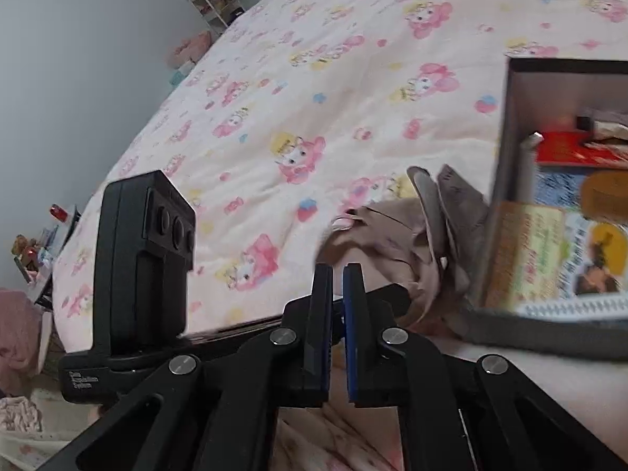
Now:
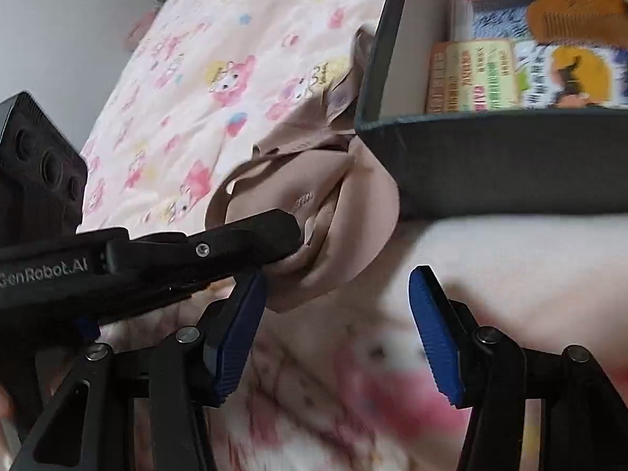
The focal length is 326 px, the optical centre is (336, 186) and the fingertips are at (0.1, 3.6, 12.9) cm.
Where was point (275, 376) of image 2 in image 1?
[346, 442]
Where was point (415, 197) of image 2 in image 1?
[474, 336]
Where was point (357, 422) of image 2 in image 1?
out of view
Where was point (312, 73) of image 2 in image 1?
[387, 184]
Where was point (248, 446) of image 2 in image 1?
out of view
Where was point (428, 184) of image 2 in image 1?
[491, 333]
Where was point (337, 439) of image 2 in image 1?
out of view
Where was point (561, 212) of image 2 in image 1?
[568, 356]
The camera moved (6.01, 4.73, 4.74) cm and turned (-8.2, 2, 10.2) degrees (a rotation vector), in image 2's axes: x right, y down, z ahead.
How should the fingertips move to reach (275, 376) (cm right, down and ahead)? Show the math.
Match in image 1: (346, 442)
Lens distortion: too large to triangulate
Estimated depth ≈ 14.9 cm
Right of the camera ≈ -3.2 cm
Down from the camera ≈ 10.0 cm
Offset = (right, down, depth) − fingertips = (-3.2, 10.0, 14.9) − (0.1, 3.6, 12.9) = (-3.3, 6.4, 2.0) cm
Between the fingers? no
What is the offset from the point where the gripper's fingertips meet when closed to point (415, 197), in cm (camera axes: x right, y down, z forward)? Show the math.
Match in image 1: (474, 336)
Lens distortion: too large to triangulate
Estimated depth ≈ 14.6 cm
Right of the camera = (x − centre x) × depth ÷ focal length = (415 − 336) × 14.6 ÷ 326 = 3.5 cm
Down from the camera = (y − centre y) × depth ÷ focal length = (197 − 186) × 14.6 ÷ 326 = 0.5 cm
Offset = (right, down, depth) − fingertips = (3.5, 0.5, 14.6) − (0.1, 3.6, 12.9) = (3.4, -3.1, 1.7) cm
Between the fingers? no
